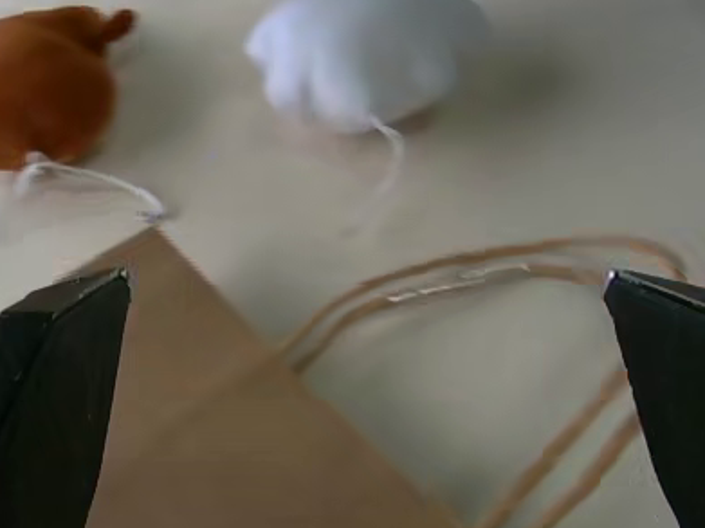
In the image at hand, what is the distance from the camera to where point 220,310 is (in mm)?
202

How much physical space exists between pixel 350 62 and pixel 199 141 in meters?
0.069

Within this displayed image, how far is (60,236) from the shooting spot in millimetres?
252

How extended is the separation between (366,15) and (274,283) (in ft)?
0.307

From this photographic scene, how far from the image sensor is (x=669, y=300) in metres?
0.088

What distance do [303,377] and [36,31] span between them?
0.174m

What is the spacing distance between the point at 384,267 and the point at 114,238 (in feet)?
0.319

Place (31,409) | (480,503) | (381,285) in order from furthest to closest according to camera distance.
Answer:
(381,285), (480,503), (31,409)

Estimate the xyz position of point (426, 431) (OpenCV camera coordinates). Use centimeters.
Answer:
(1.8, 4.3, 18.4)

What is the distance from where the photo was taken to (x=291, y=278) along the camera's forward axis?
0.726 ft

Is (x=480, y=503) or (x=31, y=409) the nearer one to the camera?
(x=31, y=409)

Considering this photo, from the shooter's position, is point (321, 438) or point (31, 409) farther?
point (321, 438)

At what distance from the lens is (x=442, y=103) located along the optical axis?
0.251m

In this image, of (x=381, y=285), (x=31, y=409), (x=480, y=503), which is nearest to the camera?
(x=31, y=409)

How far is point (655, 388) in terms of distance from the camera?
0.093m

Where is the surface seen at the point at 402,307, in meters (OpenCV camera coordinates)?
(0.014, 0.013, 0.208)

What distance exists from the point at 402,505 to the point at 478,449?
29 millimetres

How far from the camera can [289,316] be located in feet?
0.701

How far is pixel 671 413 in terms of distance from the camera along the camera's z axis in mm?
89

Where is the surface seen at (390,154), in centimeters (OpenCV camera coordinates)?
(1.2, -3.7, 24.3)

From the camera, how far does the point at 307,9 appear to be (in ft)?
0.788

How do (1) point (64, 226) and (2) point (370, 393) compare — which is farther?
(1) point (64, 226)

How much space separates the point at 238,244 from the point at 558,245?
0.099 meters
